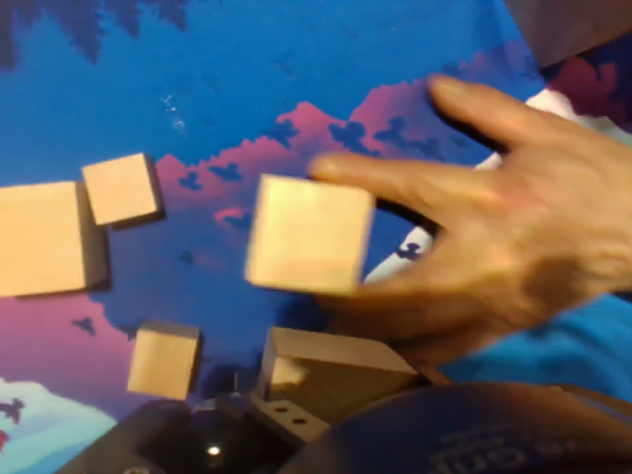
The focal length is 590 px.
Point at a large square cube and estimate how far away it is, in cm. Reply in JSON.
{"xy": [311, 224], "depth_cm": 26.2}
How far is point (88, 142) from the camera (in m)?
0.31
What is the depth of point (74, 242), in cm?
26.7
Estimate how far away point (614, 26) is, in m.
0.24
